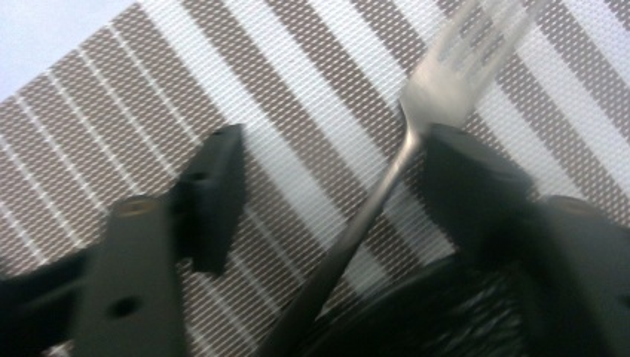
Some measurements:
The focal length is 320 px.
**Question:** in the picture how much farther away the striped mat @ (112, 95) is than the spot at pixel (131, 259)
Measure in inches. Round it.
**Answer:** About 2 inches.

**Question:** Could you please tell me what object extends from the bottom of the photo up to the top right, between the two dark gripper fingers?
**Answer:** It is a metal fork.

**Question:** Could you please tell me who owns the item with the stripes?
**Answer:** I'm sorry, but the photo doesn't show who owns the striped item.

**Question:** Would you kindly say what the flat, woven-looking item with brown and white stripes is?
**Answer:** A striped placemat or mat.

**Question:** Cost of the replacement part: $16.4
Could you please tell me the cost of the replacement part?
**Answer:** $16.4

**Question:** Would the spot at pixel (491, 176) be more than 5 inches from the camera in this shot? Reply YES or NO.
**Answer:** NO.

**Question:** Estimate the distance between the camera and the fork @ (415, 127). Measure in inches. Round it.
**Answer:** About 4 inches.

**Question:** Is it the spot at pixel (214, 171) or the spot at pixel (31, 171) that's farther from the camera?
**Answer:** The spot at pixel (31, 171).

